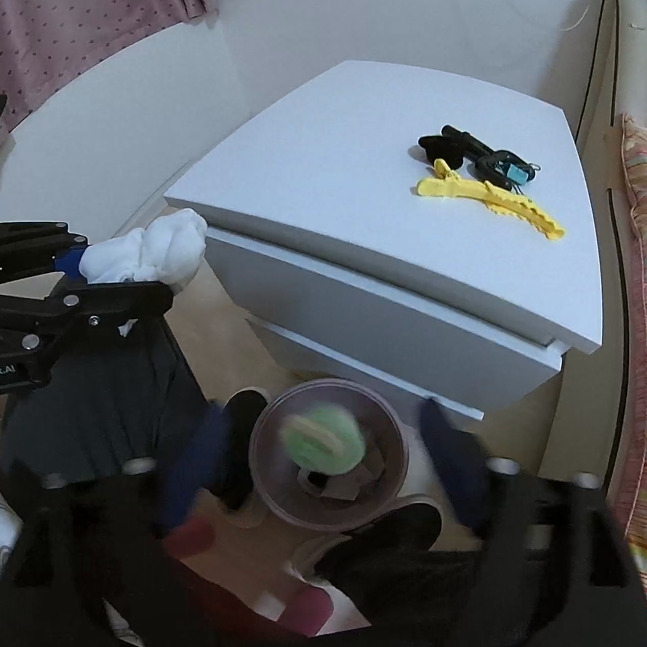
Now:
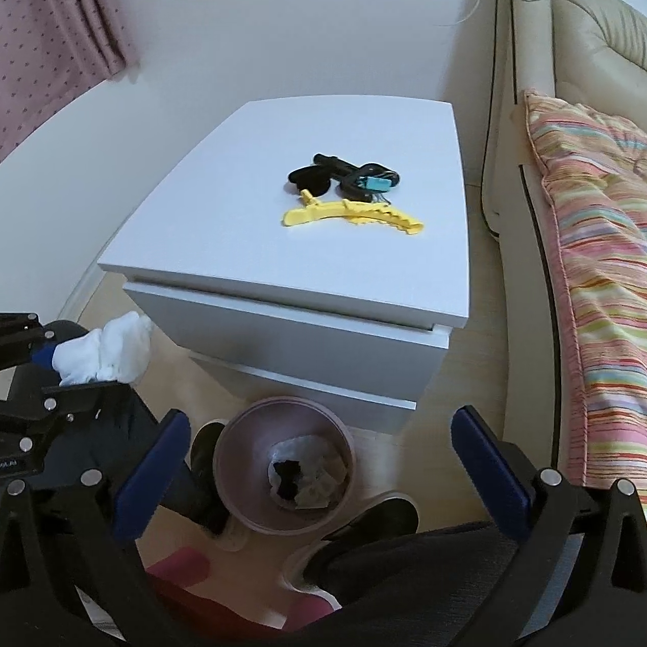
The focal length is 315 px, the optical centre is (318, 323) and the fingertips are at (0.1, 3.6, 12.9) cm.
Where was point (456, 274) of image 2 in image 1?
[590, 294]
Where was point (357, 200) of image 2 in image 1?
[499, 186]
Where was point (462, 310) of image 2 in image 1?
[594, 335]
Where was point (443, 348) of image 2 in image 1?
[553, 368]
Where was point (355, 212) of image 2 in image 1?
[499, 198]
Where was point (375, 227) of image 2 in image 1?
[514, 221]
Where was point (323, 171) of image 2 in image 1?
[456, 145]
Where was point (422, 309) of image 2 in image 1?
[550, 320]
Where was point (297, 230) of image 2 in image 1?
[429, 203]
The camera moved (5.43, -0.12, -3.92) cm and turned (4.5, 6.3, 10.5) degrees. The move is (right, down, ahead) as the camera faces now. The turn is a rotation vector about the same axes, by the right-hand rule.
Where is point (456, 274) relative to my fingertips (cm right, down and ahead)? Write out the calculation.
Match in image 1: (590, 294)
Lens distortion: too large to triangulate
Depth ≈ 19.9 cm
Right of the camera ≈ 9.5 cm
Down from the camera ≈ -3.3 cm
From the fingertips = (right, down, depth) - fingertips = (9.5, -3.3, 19.9) - (0.1, 3.6, 12.9) = (9.4, -6.9, 7.0) cm
Is that point where the fingertips would close? no
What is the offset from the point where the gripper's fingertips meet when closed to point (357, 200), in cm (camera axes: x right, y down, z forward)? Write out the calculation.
Match in image 1: (499, 186)
Lens distortion: too large to triangulate
Depth ≈ 24.6 cm
Right of the camera ≈ 3.2 cm
Down from the camera ≈ -10.2 cm
From the fingertips = (right, down, depth) - fingertips = (3.2, -10.2, 24.6) - (0.1, 3.6, 12.9) = (3.1, -13.8, 11.7) cm
Is that point where the fingertips would close? no
